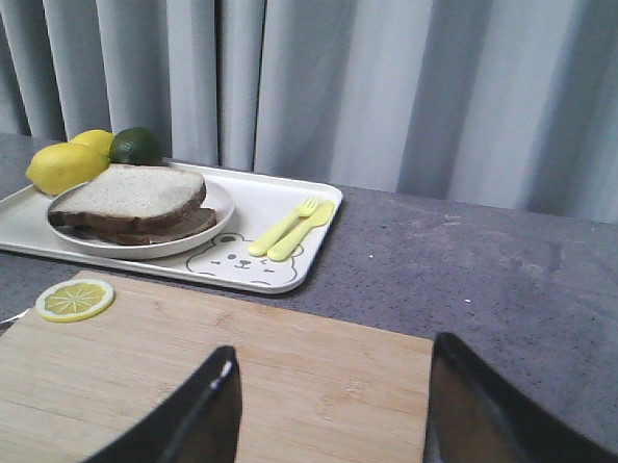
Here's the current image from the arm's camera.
how far from the cutting board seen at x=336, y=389 are the gripper tips right now
Reply in plain English.
Answer: Distance from the fingertips to the cutting board: 26.1 cm.
